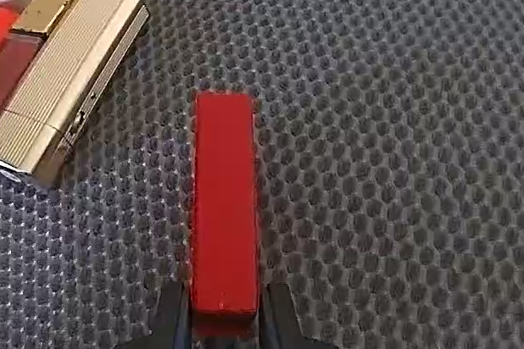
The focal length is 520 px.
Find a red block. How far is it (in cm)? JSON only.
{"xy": [225, 287], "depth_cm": 10.6}
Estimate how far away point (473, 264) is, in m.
0.149
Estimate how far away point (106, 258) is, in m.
0.174
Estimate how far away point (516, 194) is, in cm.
15.7
